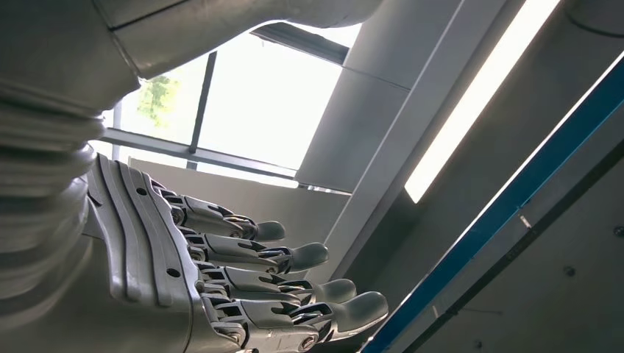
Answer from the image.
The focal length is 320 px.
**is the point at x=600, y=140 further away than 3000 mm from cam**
No

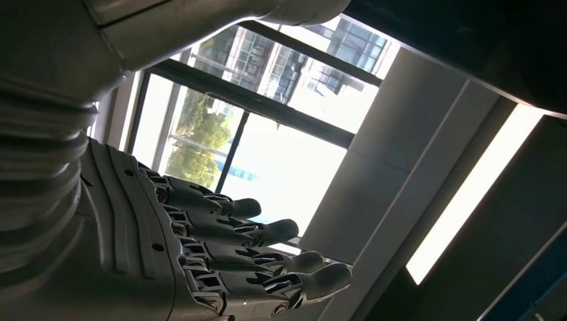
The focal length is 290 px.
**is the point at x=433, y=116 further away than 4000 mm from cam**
No

